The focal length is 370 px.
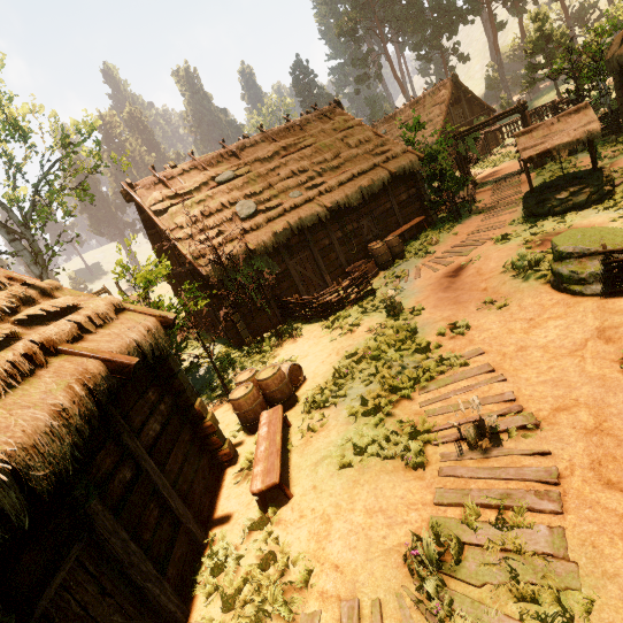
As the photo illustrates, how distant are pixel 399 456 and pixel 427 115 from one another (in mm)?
38256

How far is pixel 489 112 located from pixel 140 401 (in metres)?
43.0

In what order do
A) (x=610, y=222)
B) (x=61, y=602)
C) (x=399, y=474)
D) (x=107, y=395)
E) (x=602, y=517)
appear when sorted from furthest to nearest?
(x=610, y=222)
(x=399, y=474)
(x=107, y=395)
(x=602, y=517)
(x=61, y=602)

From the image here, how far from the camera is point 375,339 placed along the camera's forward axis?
10046mm

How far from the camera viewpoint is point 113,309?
6.58 metres

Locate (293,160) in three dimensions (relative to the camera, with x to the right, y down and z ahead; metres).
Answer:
(-0.86, -7.19, 17.55)

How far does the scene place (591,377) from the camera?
6099 mm

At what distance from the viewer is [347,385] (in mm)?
8296

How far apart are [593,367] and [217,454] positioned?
710 cm

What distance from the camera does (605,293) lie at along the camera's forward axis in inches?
296

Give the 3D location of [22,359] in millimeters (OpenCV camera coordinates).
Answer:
(-3517, 580, 4357)

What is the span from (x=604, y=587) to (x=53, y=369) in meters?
6.42

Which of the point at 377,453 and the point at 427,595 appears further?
the point at 377,453

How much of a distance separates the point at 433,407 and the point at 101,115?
95.3 meters

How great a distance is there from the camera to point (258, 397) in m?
8.42

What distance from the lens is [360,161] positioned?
710 inches

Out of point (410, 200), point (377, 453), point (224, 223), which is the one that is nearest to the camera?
point (377, 453)

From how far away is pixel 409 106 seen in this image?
1518 inches

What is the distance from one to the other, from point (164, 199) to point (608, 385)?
15.7 metres

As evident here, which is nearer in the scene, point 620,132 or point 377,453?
point 377,453

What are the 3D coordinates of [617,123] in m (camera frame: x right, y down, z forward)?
(15.93, -9.78, 19.77)

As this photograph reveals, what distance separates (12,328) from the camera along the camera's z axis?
5194 millimetres

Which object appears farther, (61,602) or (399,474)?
(399,474)
